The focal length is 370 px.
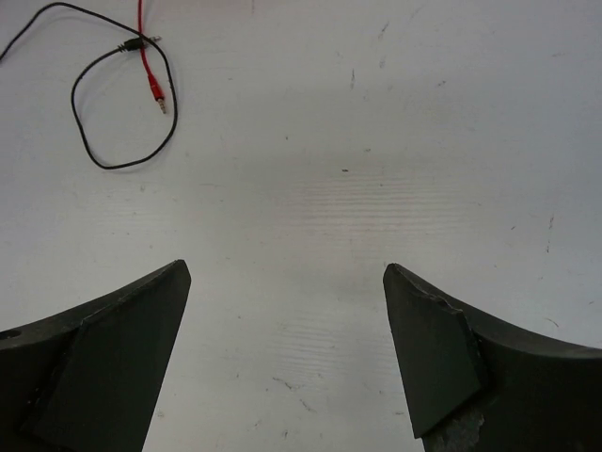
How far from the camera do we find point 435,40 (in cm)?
26.4

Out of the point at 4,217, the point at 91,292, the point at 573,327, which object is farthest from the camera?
the point at 4,217

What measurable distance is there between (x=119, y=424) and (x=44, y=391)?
36 millimetres

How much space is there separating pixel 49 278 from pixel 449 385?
1.108ft

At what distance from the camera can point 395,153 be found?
26.4 cm

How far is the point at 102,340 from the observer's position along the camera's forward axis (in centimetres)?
8.6

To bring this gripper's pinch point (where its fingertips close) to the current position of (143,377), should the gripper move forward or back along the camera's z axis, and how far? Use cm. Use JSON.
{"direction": "back", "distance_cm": 4.0}

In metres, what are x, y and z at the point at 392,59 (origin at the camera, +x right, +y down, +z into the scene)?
(0.067, -0.126, 0.269)

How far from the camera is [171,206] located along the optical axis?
0.295 meters

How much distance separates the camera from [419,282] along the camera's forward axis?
0.407 ft

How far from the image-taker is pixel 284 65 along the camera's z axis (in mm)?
284

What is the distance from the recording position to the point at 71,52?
0.323m

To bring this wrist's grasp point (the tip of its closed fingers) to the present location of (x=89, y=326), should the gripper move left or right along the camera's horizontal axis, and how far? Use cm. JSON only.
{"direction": "left", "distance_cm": 4.1}

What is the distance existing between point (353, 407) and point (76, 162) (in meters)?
0.300

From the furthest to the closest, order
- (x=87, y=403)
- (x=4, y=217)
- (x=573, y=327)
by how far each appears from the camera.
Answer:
(x=4, y=217) > (x=573, y=327) > (x=87, y=403)

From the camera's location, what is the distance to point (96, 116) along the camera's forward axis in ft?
1.030

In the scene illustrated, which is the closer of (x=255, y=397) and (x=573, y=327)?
(x=573, y=327)

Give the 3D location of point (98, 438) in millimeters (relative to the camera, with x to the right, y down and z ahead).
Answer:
(-48, 49, 86)

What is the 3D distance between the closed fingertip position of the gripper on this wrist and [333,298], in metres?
0.125

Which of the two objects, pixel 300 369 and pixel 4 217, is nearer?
pixel 300 369

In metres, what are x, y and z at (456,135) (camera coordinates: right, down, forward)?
(0.109, -0.068, 0.257)

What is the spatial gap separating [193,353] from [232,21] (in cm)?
26.6

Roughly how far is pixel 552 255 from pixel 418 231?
0.088 m

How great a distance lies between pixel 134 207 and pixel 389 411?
0.819ft

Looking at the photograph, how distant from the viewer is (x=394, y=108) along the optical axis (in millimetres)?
266

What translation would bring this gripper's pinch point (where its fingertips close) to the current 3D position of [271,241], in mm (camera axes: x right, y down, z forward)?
(-16, -9, 128)
